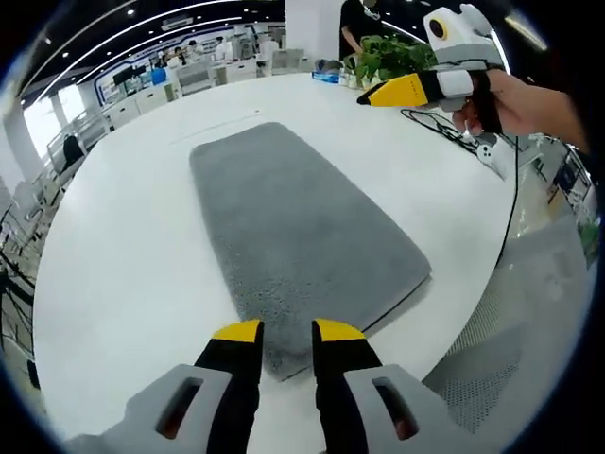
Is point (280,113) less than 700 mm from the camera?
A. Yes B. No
A

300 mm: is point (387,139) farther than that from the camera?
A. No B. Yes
B

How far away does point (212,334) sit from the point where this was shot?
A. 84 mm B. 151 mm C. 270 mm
B

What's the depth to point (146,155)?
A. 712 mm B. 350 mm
B

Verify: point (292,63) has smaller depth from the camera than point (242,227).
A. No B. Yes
A

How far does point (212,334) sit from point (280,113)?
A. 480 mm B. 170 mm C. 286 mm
A

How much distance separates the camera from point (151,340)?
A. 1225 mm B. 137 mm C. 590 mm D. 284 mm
B

